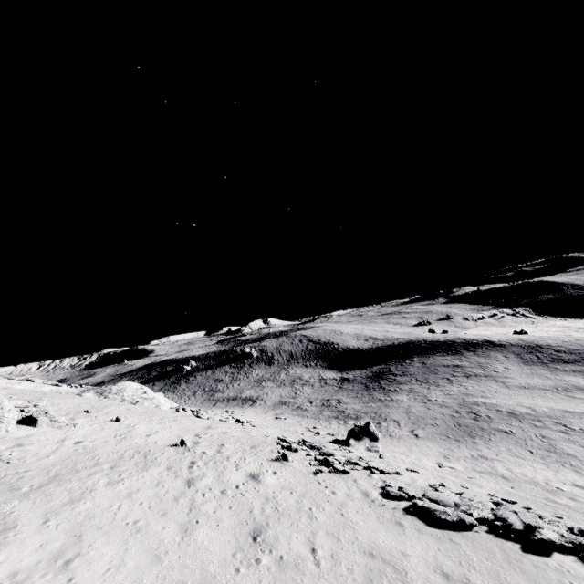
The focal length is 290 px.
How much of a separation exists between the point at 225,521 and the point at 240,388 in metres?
69.4

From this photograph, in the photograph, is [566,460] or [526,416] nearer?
[566,460]

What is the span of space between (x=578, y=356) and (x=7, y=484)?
75810 mm

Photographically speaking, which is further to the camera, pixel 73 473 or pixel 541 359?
pixel 541 359

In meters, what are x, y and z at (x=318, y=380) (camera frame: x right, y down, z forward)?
(6.87, 22.47, 74.50)

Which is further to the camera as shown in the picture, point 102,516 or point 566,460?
point 566,460

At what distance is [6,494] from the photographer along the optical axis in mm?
11648

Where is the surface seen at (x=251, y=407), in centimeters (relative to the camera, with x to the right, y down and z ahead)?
(-810, 2301, 5822)

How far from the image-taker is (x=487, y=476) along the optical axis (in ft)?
66.7

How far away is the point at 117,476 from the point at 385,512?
1266cm

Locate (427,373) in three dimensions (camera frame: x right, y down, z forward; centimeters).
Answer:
(2628, 1584, 5662)

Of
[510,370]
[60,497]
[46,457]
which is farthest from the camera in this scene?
[510,370]

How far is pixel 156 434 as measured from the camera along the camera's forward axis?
21156 millimetres

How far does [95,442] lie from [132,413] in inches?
337

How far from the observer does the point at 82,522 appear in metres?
10.5

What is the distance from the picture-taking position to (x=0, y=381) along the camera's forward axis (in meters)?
31.5

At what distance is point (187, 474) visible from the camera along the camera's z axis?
14930 mm

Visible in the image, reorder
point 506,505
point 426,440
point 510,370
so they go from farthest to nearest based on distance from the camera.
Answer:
point 510,370 → point 426,440 → point 506,505

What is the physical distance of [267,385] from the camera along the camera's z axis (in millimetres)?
76125

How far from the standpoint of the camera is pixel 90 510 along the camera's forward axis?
11.3 metres

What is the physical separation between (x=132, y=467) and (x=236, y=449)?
6.55m

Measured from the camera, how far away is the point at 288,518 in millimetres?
11758

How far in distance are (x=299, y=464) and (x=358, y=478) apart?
3642 mm
